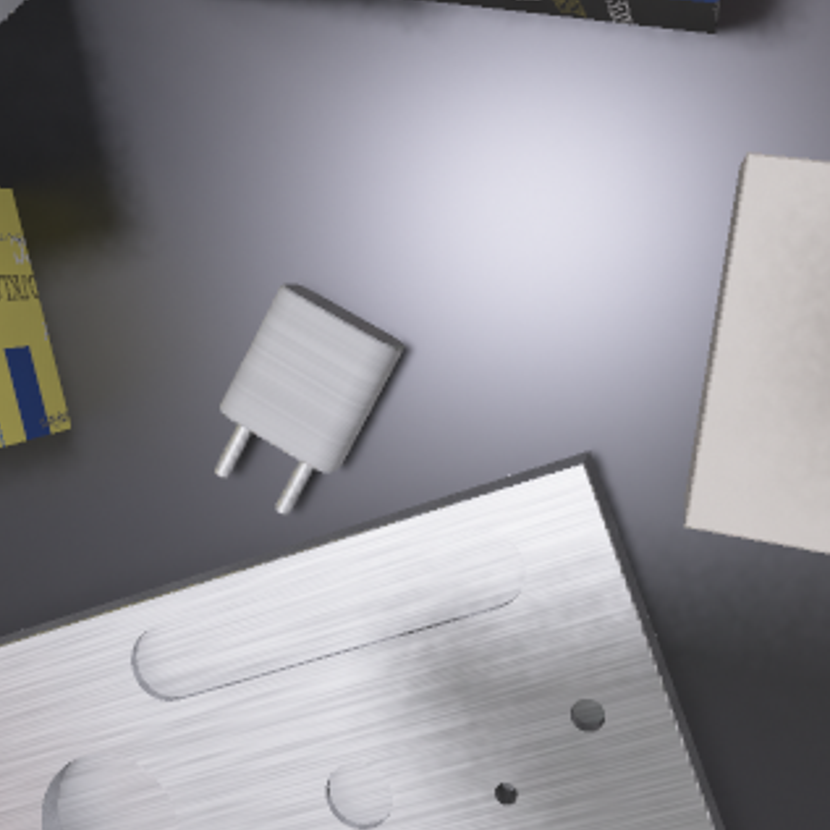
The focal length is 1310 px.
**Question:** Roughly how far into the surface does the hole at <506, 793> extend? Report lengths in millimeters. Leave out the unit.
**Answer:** 10

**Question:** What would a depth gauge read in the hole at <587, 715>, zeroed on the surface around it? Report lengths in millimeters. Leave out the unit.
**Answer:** 6

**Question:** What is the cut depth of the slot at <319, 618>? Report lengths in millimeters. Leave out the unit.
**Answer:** 4

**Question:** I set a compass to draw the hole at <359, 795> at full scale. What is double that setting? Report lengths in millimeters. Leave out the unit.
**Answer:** 17

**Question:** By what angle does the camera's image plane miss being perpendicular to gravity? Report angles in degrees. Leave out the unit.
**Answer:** 13

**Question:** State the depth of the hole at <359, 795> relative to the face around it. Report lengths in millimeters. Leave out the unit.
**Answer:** 3

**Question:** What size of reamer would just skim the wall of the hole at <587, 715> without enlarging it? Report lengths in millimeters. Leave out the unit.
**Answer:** 8

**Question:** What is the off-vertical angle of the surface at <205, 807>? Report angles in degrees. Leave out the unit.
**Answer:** 90

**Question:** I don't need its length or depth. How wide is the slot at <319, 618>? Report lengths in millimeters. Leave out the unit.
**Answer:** 20

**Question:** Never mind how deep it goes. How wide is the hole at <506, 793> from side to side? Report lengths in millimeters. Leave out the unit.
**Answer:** 6

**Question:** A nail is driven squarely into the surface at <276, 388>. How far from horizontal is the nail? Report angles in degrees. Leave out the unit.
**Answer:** 90

